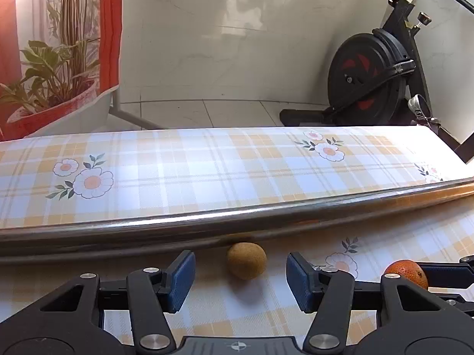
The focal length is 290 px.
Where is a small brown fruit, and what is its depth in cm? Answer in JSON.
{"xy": [247, 261], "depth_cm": 18.5}
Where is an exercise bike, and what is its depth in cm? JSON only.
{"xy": [372, 80], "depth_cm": 100.5}
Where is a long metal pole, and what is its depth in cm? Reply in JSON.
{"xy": [206, 225], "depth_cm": 19.5}
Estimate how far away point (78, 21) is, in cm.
62.9
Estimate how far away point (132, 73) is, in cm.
110.5
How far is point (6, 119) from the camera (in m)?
0.57
